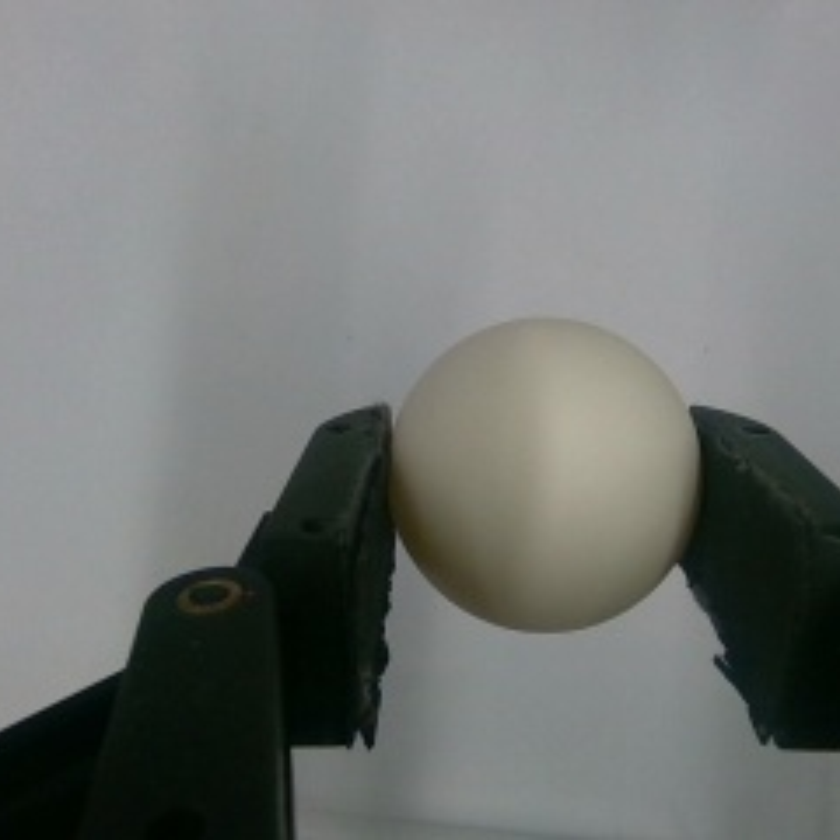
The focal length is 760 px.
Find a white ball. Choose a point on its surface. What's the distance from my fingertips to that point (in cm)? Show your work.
Where the fingertips would meet: at (537, 470), depth ≈ 11.4 cm
White ball: at (547, 446), depth ≈ 7.7 cm
Ahead = object depth - fingertip depth = 7.7 - 11.4 = -3.7 cm
Right of the fingertips ≈ -0.2 cm
Down from the fingertips ≈ -0.5 cm
Total distance = sqrt(ahead^2 + right^2 + down^2) = sqrt((-3.7)^2 + (-0.2)^2 + (-0.5)^2) = 3.7 cm
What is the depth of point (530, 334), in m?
0.087
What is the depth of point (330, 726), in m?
0.070
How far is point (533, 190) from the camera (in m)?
0.279
